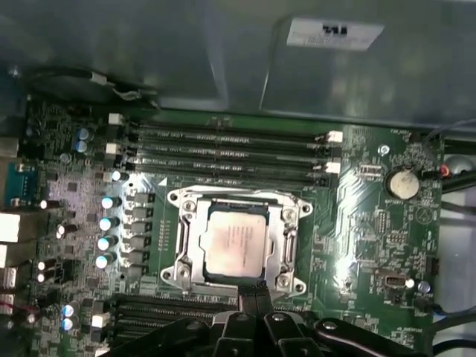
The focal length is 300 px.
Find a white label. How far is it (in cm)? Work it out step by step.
Position in the image: (324, 33)
Opposite edges: (289, 31), (375, 37)
Apparent size = √((375 - 289)² + (37 - 31)²) = 86 px
Physical size ≈ 3.0 cm
Distance = focal length × physical size / apparent size = 300 × 3.0 / 86 = 10.5 cm
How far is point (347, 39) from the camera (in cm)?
10.4
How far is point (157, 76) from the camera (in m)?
0.16
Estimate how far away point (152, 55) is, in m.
0.13
